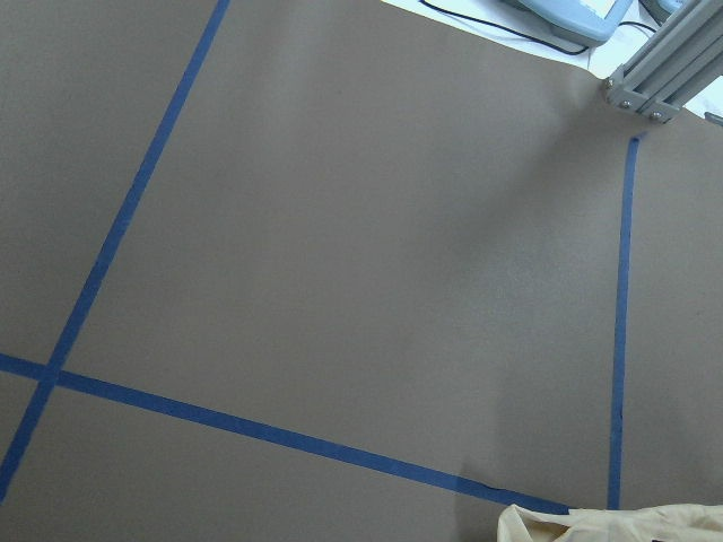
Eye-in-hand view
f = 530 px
Which is closest to the camera between the spot at 693,407 and the spot at 73,425? -> spot at 73,425
